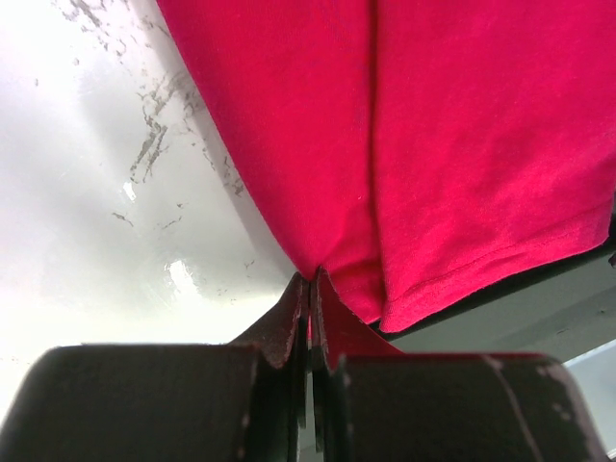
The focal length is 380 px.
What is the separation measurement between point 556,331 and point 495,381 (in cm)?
27.6

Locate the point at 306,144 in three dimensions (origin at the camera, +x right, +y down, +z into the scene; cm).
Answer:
(-0.2, -2.6, 11.3)

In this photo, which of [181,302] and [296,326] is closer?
[296,326]

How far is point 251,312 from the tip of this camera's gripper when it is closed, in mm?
27

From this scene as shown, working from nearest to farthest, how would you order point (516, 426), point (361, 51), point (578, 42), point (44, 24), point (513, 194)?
point (516, 426)
point (44, 24)
point (361, 51)
point (578, 42)
point (513, 194)

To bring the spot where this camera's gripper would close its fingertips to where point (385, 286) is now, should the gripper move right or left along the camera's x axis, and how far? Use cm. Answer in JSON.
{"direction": "right", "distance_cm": 3.0}

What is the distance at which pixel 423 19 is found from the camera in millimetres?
102

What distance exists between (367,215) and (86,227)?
90 millimetres

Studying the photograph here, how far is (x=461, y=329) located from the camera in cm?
21.3

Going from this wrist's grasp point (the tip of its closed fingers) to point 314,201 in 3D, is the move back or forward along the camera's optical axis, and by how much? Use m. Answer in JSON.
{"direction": "back", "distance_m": 0.025}

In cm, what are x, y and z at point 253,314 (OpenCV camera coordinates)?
(-2.4, 3.3, 15.4)

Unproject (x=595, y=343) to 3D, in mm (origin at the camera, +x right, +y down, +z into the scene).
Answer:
(220, 86, 292)

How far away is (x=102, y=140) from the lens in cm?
9.8

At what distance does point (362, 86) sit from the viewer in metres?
0.11

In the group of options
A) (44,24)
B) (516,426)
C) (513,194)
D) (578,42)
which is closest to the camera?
(516,426)

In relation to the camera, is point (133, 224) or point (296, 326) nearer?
point (296, 326)

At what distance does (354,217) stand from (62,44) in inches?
3.73

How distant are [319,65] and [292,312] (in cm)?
6.7

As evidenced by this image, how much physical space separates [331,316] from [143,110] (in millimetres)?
72

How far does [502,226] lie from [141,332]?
14.8 cm

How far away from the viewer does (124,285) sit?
0.412 feet

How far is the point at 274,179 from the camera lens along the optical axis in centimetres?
11.6

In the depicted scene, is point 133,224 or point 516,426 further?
point 133,224

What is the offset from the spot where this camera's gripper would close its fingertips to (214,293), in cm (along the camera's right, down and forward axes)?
(-3.5, 0.4, -0.9)

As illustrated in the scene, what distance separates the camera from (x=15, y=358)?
12.8 centimetres

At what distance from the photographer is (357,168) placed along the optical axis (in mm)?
124

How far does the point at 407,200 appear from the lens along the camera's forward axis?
13.5 centimetres
